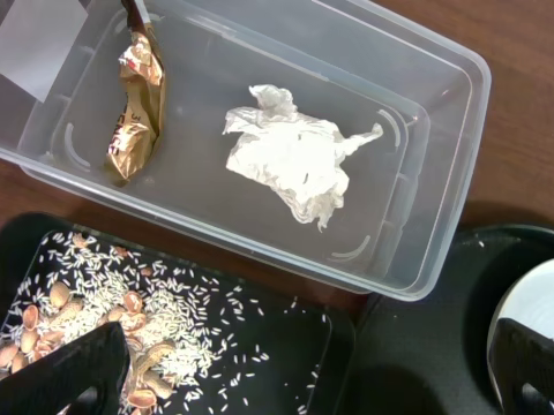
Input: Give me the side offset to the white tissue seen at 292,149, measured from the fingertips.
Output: 0.016 m left.
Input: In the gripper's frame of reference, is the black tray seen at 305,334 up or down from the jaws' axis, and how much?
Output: 0.171 m down.
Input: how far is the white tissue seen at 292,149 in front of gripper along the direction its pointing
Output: 0.217 m.
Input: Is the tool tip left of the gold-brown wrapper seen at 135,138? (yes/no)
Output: No.
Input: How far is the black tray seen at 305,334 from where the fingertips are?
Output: 0.245 m.
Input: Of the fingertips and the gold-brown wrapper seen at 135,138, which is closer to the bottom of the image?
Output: The fingertips.
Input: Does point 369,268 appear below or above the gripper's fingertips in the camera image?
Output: Above.
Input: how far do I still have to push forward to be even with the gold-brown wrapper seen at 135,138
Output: 0.213 m.
